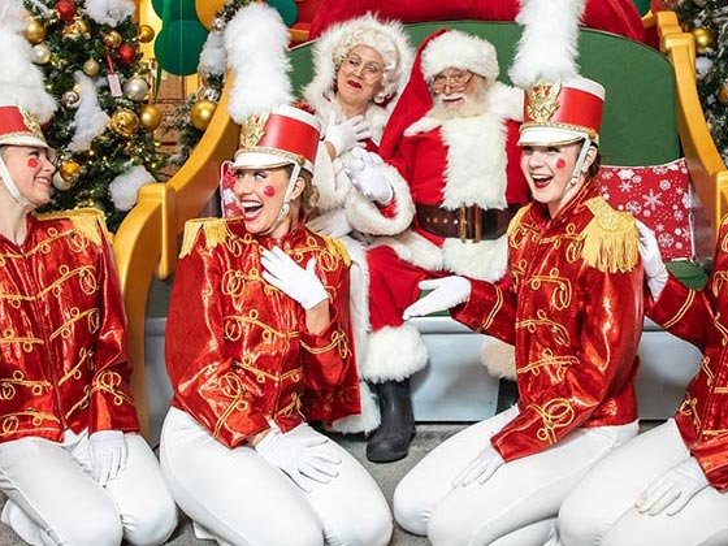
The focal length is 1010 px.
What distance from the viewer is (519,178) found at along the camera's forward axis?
11.4 feet

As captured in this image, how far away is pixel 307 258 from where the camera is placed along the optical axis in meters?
2.67

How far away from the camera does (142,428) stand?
3159 millimetres

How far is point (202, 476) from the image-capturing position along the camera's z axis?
2.43 m

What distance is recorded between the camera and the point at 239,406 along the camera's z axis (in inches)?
97.9

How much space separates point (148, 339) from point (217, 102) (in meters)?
1.47

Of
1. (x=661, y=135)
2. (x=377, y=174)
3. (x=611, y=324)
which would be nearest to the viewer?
(x=611, y=324)

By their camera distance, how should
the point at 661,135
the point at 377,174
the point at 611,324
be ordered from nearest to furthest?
the point at 611,324 < the point at 377,174 < the point at 661,135

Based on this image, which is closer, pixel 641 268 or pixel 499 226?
pixel 641 268

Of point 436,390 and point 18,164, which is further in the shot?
point 436,390

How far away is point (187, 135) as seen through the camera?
183 inches

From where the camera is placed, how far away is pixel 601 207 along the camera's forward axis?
94.6 inches

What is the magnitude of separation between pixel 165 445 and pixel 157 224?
36.7 inches

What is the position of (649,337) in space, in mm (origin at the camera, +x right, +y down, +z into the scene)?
(959, 216, 3367)

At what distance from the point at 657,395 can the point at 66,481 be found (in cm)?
196

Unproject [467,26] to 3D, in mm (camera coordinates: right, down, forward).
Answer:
(410, -978, 4002)

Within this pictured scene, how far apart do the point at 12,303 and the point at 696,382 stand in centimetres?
172

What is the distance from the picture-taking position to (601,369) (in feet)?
7.59

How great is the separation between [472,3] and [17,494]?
106 inches

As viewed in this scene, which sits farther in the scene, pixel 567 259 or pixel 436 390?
pixel 436 390

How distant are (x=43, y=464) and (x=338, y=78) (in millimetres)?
1749

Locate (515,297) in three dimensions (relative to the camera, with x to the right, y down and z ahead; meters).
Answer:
(0.40, 0.06, 2.67)

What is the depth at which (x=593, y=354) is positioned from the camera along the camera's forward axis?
2330mm
